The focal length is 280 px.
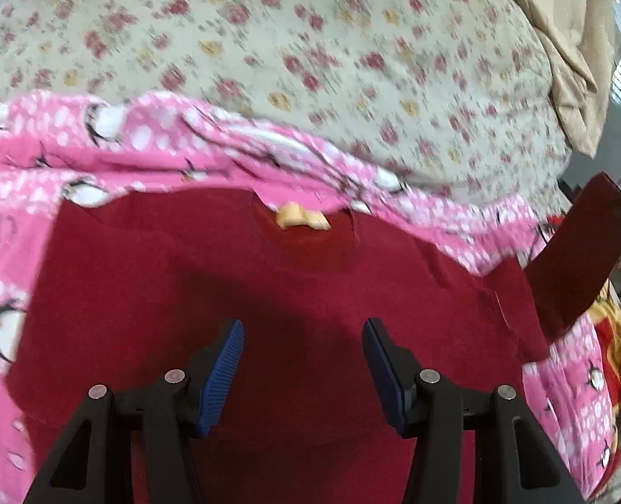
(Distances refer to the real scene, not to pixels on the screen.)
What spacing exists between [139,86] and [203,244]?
197mm

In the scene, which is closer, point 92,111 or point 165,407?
point 165,407

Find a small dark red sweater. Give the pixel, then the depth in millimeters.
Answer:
[197,274], 165 millimeters

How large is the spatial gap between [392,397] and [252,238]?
0.517 ft

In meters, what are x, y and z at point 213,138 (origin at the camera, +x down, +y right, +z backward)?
(-0.109, -0.092, -0.235)

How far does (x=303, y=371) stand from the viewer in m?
0.141

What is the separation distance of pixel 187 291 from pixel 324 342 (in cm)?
8.9

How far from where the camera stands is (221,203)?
22.0cm

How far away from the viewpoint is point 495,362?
0.187m

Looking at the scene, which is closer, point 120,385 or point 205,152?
point 120,385

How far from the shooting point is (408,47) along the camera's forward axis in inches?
11.08

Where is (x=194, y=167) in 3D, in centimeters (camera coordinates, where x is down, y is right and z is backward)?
(-8.3, -11.2, -24.1)

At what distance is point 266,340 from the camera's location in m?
0.148

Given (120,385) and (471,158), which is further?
(471,158)

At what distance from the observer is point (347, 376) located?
147 mm

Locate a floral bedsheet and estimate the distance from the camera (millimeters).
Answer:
(304,43), 259 millimeters

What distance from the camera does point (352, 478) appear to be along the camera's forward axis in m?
0.105

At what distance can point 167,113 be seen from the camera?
20.3 centimetres

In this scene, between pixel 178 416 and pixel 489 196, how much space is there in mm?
489
